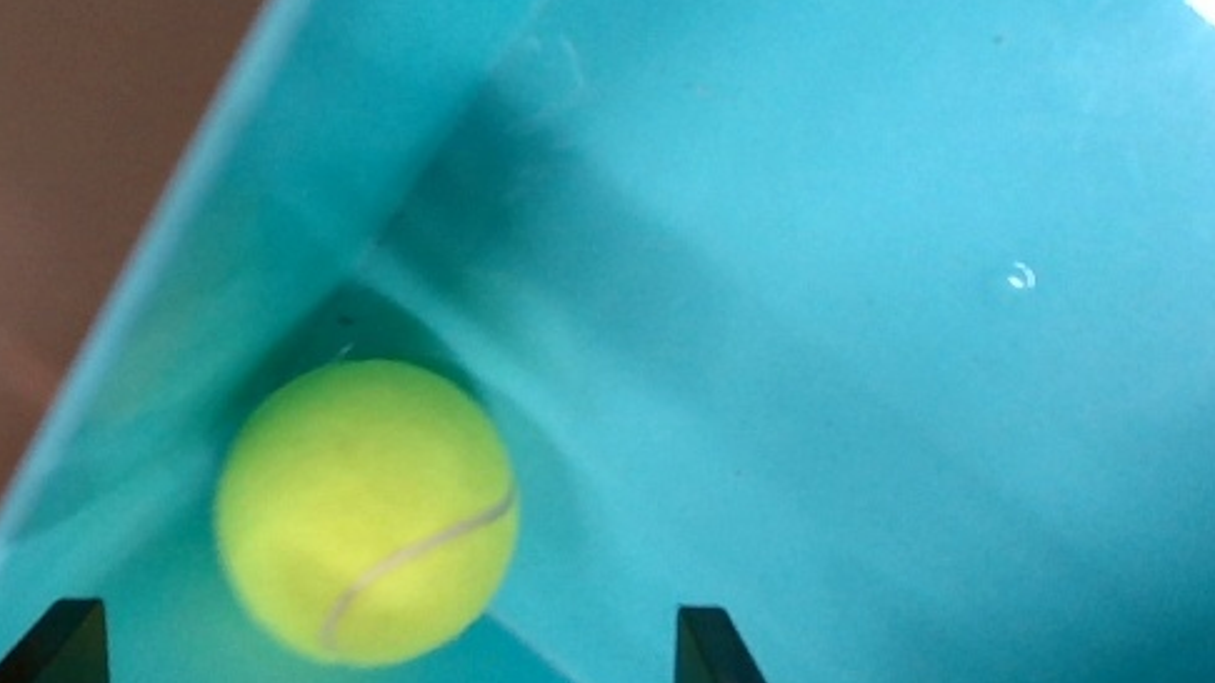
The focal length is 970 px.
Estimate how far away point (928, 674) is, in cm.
25.8
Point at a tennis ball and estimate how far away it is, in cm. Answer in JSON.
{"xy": [366, 501], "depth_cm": 21.1}
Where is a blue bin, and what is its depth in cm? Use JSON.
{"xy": [738, 81], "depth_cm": 22.2}
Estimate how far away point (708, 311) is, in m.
0.24
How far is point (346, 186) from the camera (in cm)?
21.3
